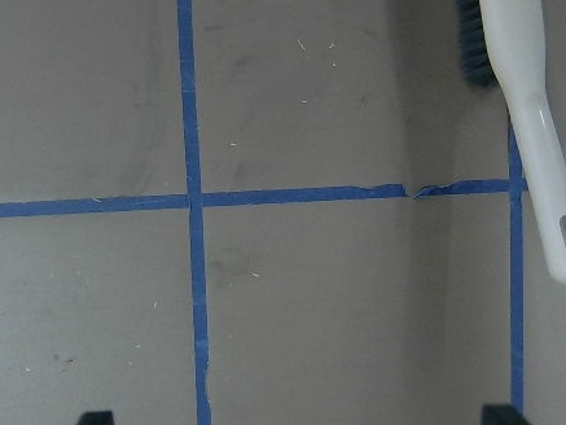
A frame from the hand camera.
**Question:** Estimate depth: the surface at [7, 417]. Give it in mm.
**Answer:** approx. 414 millimeters

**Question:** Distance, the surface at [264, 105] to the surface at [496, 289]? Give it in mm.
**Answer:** approx. 220 millimeters

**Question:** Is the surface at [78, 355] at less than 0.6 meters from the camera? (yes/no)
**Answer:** yes

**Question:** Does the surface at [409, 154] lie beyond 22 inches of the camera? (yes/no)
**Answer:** no

